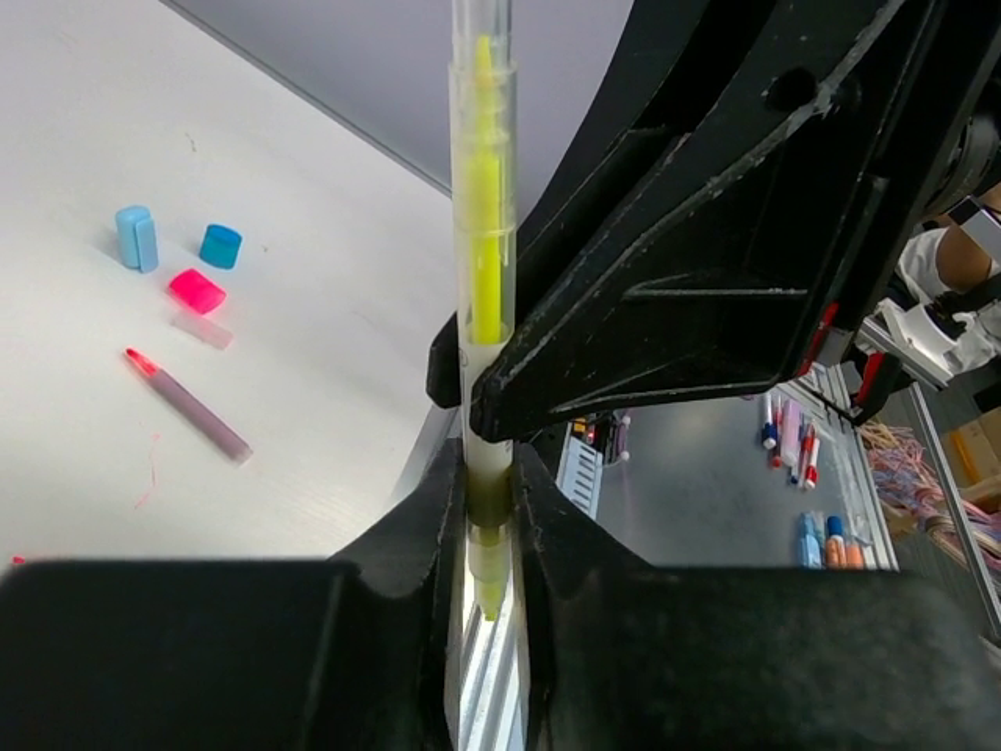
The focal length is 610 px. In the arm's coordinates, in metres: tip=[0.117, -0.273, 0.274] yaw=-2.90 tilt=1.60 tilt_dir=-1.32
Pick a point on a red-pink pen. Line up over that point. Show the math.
Red-pink pen: at (179, 398)
Where the gripper would land: (495, 460)
Error right in the picture ≈ -0.091 m
Error up in the picture ≈ 0.170 m
Picture right, in the arm's axes = (cos(yaw), sin(yaw)) = (cos(-2.90), sin(-2.90)) = (-0.971, -0.239)
Picture up, in the arm's axes = (-sin(yaw), cos(yaw)) = (0.239, -0.971)
Move = error right · picture right + error up · picture up = -0.091 · (-0.971, -0.239) + 0.170 · (0.239, -0.971) = (0.129, -0.143) m
Target = tip + move = (0.117, -0.273) + (0.129, -0.143) = (0.246, -0.416) m
Length of the move = √(0.129² + (-0.143)²) = 0.193 m
Lined up before moving (within 0.02 m)? 0.193 ≥ 0.02, so no
